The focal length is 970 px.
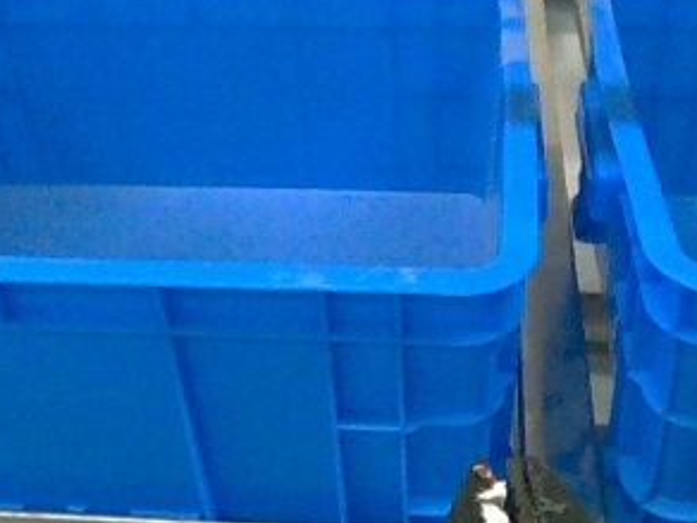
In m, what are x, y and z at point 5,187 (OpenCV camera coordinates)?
(-0.256, -0.055, 0.734)

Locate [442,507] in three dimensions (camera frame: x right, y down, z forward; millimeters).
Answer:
(44, 115, 439)

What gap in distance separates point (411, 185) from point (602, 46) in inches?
8.05

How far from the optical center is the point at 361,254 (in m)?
0.639

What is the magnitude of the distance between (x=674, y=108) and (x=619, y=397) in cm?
27.0

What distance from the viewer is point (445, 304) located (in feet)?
1.206

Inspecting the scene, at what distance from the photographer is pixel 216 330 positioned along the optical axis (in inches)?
15.17

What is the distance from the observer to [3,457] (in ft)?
1.491

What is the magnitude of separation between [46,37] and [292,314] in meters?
0.387

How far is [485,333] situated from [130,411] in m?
0.161

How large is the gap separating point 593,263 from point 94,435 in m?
0.330

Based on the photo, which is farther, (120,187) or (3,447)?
(120,187)

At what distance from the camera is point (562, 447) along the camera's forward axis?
474 mm

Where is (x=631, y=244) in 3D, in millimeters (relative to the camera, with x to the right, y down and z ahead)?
(118, -7, 395)

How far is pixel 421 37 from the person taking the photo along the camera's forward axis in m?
0.629

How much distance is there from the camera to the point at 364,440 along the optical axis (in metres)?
0.417

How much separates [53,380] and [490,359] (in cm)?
18.6

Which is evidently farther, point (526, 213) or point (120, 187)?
point (120, 187)

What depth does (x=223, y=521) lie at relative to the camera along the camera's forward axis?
1.474ft

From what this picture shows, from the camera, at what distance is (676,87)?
627mm
